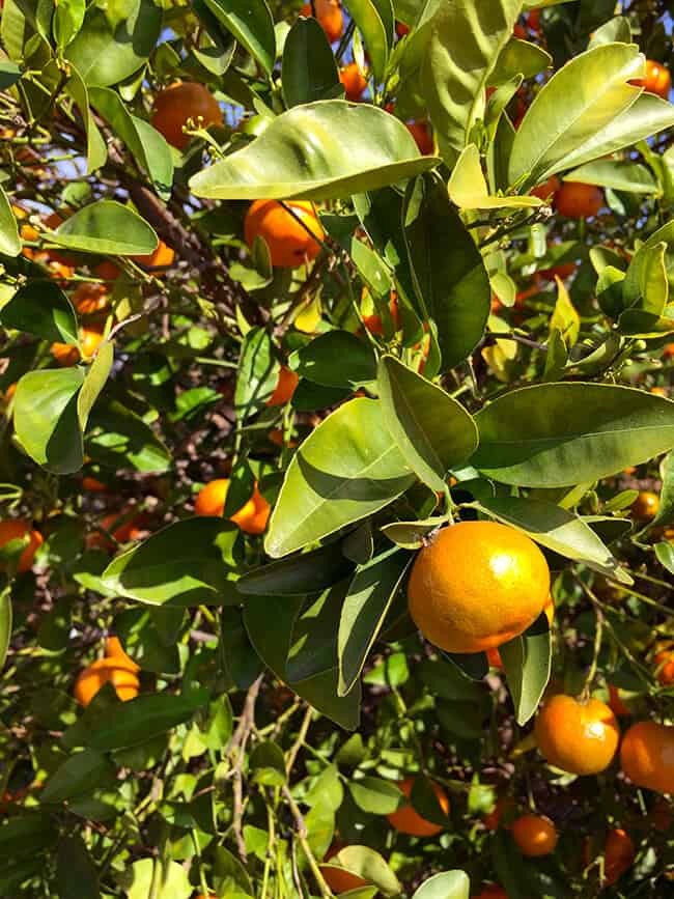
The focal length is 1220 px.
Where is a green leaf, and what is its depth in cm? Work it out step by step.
Position in the image: (316, 156)
Edges: (192, 178), (412, 139)
Size in pixels = sqrt((412 - 192)**2 + (178 - 139)**2) = 223 px
Actual size ~ 8.9 cm
Depth = focal length * actual size / size in pixels = 1220 * 8.9 / 223 = 48.7 cm
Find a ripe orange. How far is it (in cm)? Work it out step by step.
Position in the image: (477, 586)
Edges: (412, 616), (543, 556)
Size in pixels = sqrt((543 - 412)**2 + (616 - 556)**2) = 144 px
Actual size ~ 6.3 cm
Depth = focal length * actual size / size in pixels = 1220 * 6.3 / 144 = 53.4 cm
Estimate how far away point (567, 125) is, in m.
0.557
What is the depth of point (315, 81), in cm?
66.5
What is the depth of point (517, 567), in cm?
53.4
